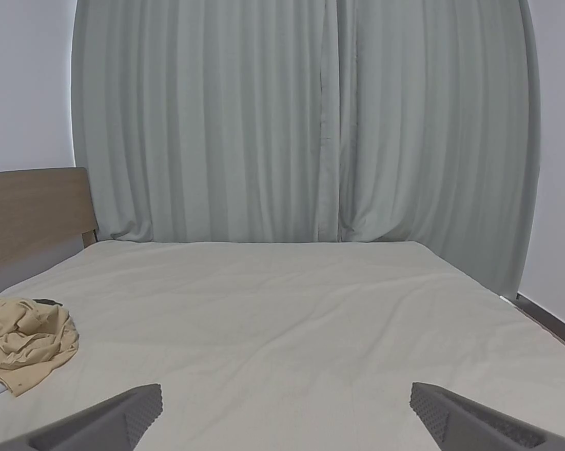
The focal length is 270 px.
1. Is the point at (232, 44) less than 50 cm out from the lens?
No.
2. If you measured straight from the point at (306, 161) to the point at (349, 237) with a ruler, what would you get?
49 cm.
3. Measure the straight-line distance from the point at (505, 145) to the point at (510, 207).
38 cm.
4. How far is the point at (232, 44) from the point at (460, 230)?
165 cm.
5. Distance of the point at (211, 241) from the lens?
155 cm.
6. What's the z-distance of the point at (505, 145) from the camera?
125 cm.
7. How far off is the point at (306, 161) from whoever took this picture?
143 cm.
